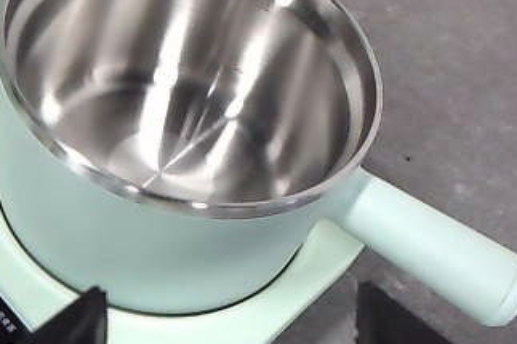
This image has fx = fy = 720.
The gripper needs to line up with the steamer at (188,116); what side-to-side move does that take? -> About 2.2 cm left.
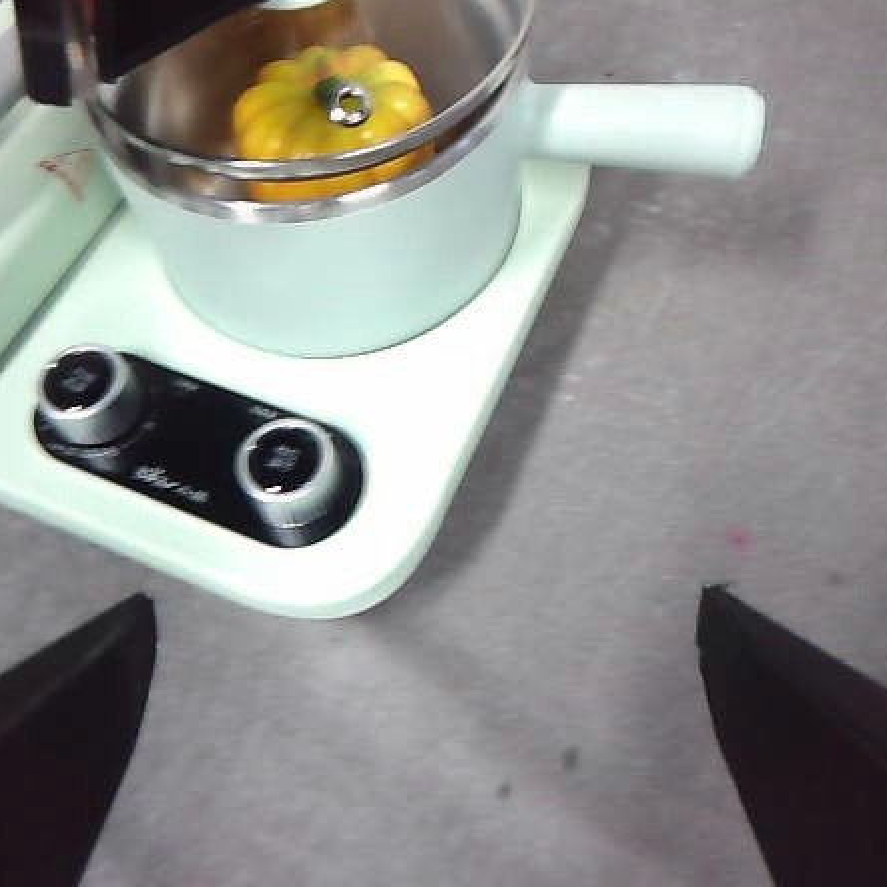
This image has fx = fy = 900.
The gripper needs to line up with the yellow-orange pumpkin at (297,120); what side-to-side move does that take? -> About 4.8 cm left.
